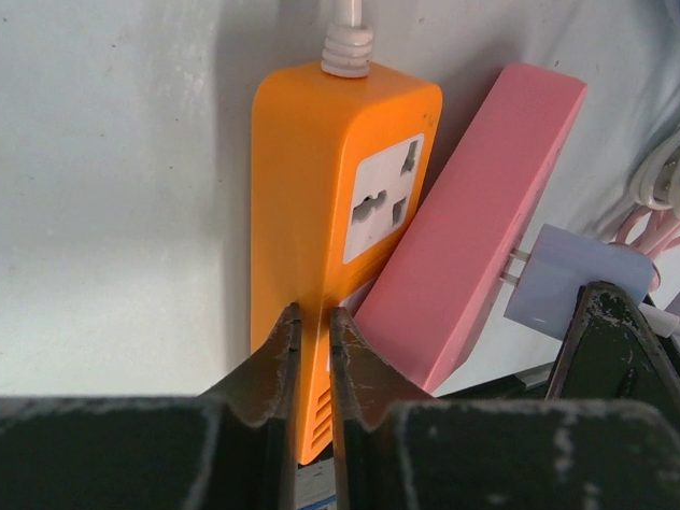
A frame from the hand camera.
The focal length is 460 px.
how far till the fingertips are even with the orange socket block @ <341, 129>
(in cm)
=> 1.0 centimetres
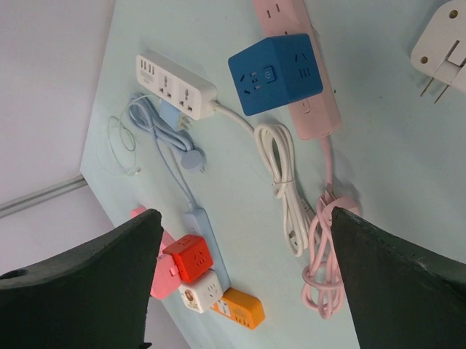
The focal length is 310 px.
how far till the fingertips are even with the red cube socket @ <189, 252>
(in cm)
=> 16.1 centimetres
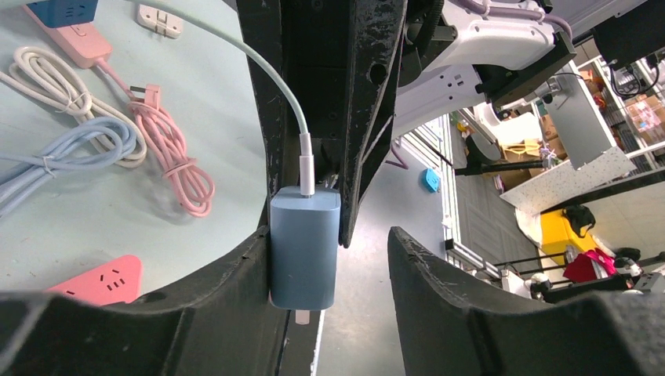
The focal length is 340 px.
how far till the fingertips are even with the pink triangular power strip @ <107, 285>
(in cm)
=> 6.5 centimetres
